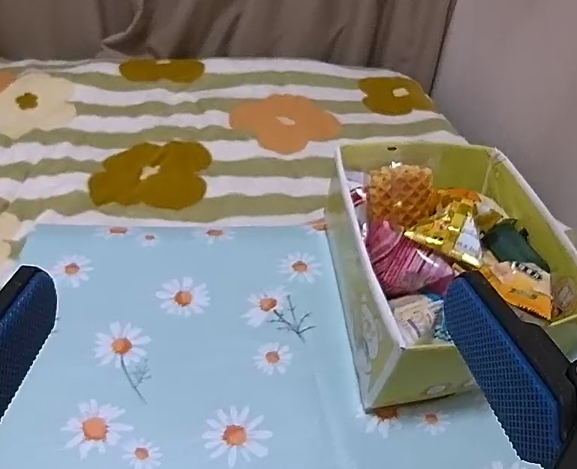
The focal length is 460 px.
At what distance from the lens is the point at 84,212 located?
869mm

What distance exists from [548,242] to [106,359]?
1.747ft

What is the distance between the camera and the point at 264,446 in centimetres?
42.2

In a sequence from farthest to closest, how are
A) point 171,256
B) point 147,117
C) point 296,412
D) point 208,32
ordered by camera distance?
1. point 208,32
2. point 147,117
3. point 171,256
4. point 296,412

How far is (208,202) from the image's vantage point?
3.170 ft

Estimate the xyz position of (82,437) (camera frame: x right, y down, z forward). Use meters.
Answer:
(-0.193, 0.210, 0.392)

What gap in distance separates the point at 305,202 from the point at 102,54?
0.947 m

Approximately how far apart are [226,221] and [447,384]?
23.50 inches

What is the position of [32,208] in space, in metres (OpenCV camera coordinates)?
(-0.527, -0.034, 0.852)

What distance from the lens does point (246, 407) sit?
17.76 inches

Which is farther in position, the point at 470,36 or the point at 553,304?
the point at 470,36

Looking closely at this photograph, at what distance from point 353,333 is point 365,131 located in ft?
2.811

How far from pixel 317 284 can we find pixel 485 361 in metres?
0.488

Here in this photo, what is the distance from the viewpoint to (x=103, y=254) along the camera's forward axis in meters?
0.573

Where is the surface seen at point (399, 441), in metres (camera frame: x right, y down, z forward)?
(0.116, 0.219, 0.437)

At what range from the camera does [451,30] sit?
1.455 metres

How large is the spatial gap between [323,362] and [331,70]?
1.229 meters

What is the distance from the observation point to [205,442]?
1.363ft

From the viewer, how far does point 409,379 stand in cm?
41.2

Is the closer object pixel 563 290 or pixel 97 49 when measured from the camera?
pixel 563 290

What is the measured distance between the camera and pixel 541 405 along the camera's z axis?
7.8 cm

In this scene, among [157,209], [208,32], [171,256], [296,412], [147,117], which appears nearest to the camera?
[296,412]

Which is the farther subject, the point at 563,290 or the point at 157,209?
the point at 157,209
